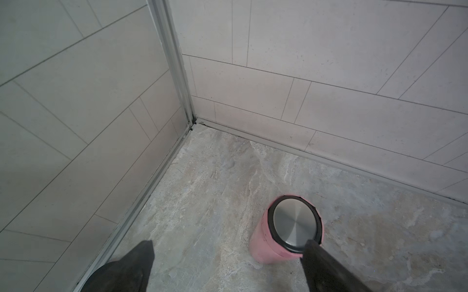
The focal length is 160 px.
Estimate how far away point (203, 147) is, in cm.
51.1
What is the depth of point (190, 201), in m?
0.424
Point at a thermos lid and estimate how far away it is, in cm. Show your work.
Pixel: (295, 221)
Opposite edges: (272, 235), (316, 211)
Size in pixels = sqrt((316 - 272)^2 + (235 - 211)^2) = 50 px
True size ≈ 5.9 cm
Depth = focal length * true size / size in pixels = 160 * 5.9 / 50 = 18.9 cm
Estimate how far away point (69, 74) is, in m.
0.244
